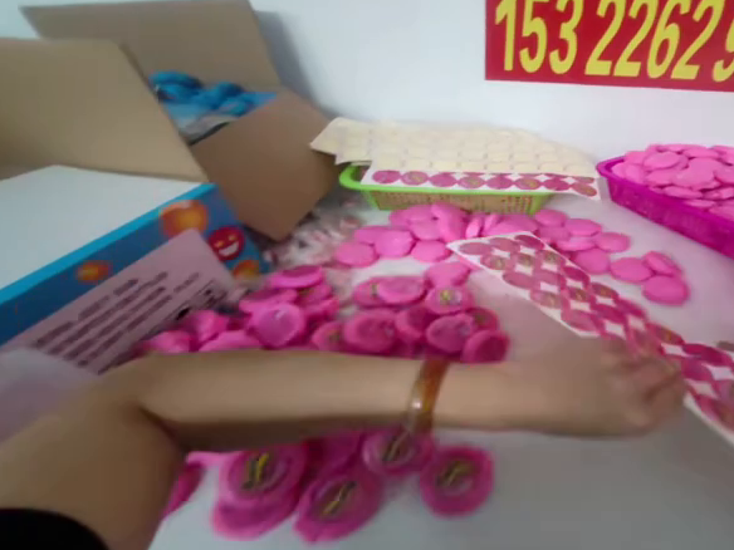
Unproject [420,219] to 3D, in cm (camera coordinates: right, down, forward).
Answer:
(7.7, -11.1, 60.6)

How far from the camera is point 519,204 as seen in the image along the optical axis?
57.9 cm

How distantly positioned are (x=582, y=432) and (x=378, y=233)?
445 mm

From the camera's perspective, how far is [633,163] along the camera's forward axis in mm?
515

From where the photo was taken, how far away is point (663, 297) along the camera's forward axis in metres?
0.418

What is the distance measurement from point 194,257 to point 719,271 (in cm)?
63.2

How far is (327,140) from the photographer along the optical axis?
0.676 meters

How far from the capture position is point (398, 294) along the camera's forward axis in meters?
0.483

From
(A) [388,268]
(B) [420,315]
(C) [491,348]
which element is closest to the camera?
(C) [491,348]

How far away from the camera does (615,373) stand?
0.211 meters

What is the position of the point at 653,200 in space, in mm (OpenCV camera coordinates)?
(424, -143, 494)

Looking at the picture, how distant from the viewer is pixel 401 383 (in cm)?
26.9

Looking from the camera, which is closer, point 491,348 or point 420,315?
point 491,348

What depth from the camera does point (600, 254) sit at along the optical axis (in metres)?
0.494

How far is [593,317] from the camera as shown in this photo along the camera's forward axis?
0.329 m

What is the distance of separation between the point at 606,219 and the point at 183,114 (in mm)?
620

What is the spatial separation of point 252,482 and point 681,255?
0.561 meters

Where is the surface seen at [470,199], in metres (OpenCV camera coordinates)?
(0.153, -0.153, 0.594)

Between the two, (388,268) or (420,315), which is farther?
(388,268)

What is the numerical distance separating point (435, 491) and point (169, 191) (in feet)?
1.645

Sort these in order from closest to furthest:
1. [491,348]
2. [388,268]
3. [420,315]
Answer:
1. [491,348]
2. [420,315]
3. [388,268]

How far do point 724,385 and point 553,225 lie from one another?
1.242ft
